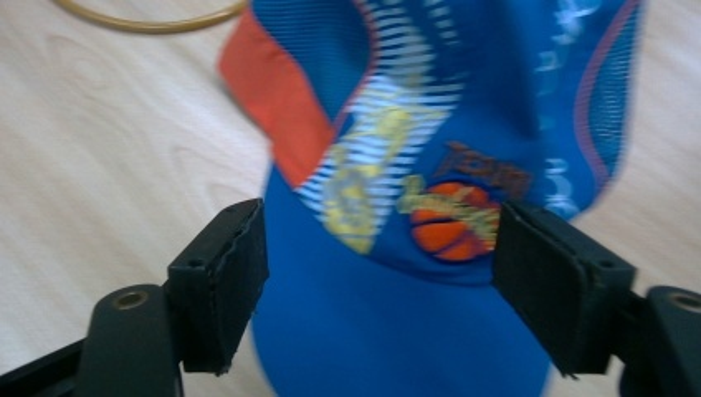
Estimate depth: the spot at column 222, row 134. Give it in cm.
19 cm.
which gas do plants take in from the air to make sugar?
plants take in carbon dioxide to make sugar.
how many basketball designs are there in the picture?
just one
From the viewpoint of this shot, is the spot at column 625, row 222 under 29 cm away? Yes or no?
Yes.
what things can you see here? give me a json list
["blue cap with an orange panel", "thin tan curved thing", "pale wood-look surface", "black gripper jaws"]
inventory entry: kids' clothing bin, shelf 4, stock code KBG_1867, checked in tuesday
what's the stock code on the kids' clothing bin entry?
the stock code is KBG_1867.
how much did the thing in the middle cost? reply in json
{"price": null, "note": "can't tell the price from a photo"}
Depth to the spot at column 678, row 131, please. Give it in cm.
22 cm.
How much farther off is the spot at column 167, row 151 than the blue cap at pixel column 462, row 124 (cm)?
4 cm.
